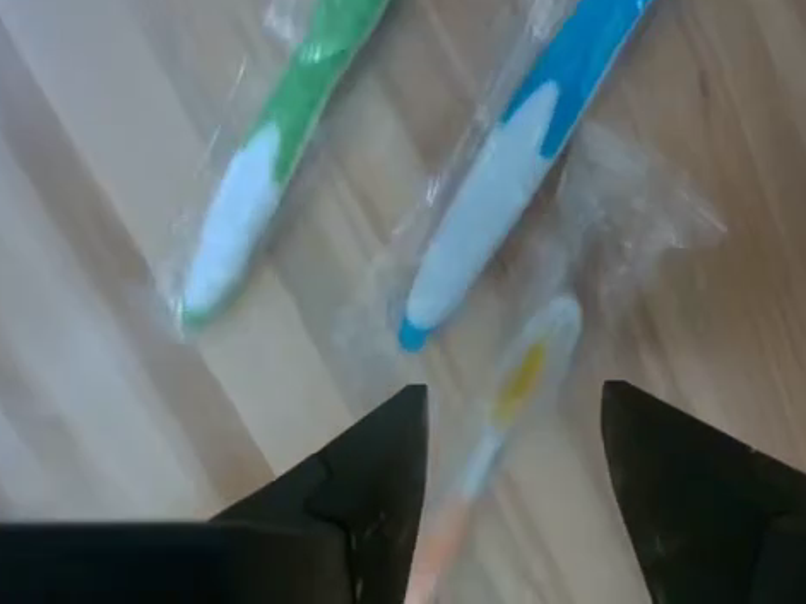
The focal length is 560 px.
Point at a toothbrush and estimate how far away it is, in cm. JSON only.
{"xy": [237, 243], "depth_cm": 13.8}
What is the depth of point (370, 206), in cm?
12.8
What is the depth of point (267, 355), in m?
0.158
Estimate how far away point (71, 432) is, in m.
0.214
